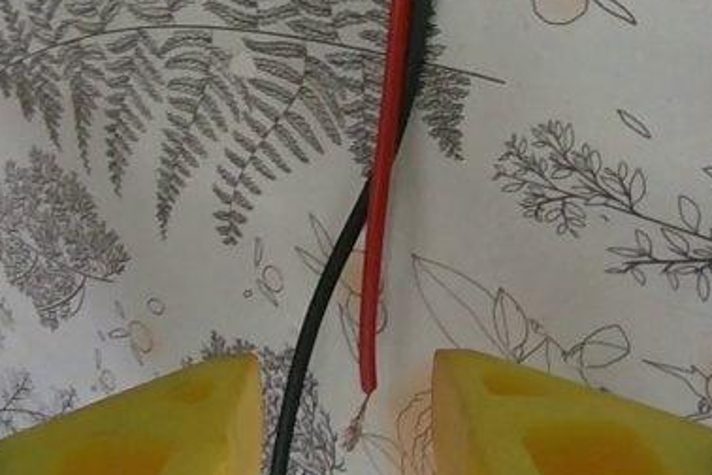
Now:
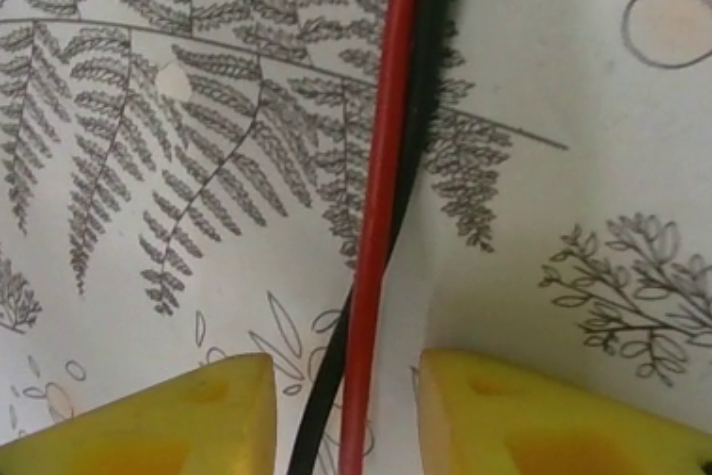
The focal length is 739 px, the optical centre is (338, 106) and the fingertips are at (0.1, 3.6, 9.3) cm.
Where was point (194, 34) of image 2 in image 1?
[259, 29]
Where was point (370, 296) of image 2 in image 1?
[380, 208]
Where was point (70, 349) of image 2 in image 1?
[152, 289]
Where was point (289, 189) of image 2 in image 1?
[325, 133]
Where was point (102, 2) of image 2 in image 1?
[191, 11]
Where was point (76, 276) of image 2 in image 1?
[160, 225]
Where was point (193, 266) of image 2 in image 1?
[254, 202]
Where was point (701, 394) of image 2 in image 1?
[596, 239]
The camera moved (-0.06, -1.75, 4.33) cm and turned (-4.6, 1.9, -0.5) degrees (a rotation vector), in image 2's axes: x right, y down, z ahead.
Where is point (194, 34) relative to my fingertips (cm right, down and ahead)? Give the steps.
In image 1: (259, 29)
Lens distortion: small
With the camera's turn undone = (259, 29) rotated by (4.6, -1.9, 0.5) degrees = (234, -33)
Parallax in y = -33 - 34 = -67 px
Pixels from centre = -33 - 106 = -139 px
Depth = (focal length * move down - pixels from centre * move ahead) / parallax = (739 * (-1.75) - (-139) * 4.33) / (-67) = (-1293.25 - (-601.87)) / (-67) = -691.38 / (-67) = 10.3 cm
Right of the camera = (x - centre x) * depth / focal length = (194 - 338) * 10.3 / 739 = -2.0 cm
Down from the camera = (y - centre y) * depth / focal length = (34 - 106) * 10.3 / 739 = -1.0 cm
From the fingertips = (right, down, depth) - fingertips = (-2.0, -1.0, 10.3) - (0.1, 3.6, 9.3) = (-2.1, -4.6, 1.0) cm
If I closed now, would that point be between the fingertips? no
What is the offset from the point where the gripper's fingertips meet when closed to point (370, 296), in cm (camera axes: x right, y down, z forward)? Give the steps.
In image 1: (380, 208)
Lens distortion: small
With the camera's turn undone = (380, 208) rotated by (4.6, -1.9, 0.5) degrees = (355, 148)
Parallax in y = 148 - 296 = -148 px
Pixels from centre = 148 - 106 = 42 px
Depth = (focal length * move down - pixels from centre * move ahead) / parallax = (739 * (-1.75) - 42 * 4.33) / (-148) = (-1293.25 - 181.86) / (-148) = -1475.11 / (-148) = 10.0 cm
Right of the camera = (x - centre x) * depth / focal length = (370 - 338) * 10.0 / 739 = 0.4 cm
Down from the camera = (y - centre y) * depth / focal length = (296 - 106) * 10.0 / 739 = 2.6 cm
From the fingertips = (right, down, depth) - fingertips = (0.4, 2.6, 10.0) - (0.1, 3.6, 9.3) = (0.3, -1.0, 0.7) cm
If I closed now, would that point be between the fingertips? maybe
